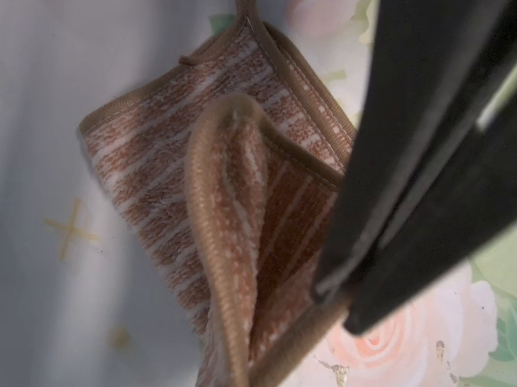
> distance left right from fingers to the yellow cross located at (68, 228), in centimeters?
9.8 centimeters left
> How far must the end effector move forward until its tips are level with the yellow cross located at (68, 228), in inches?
3.3 inches
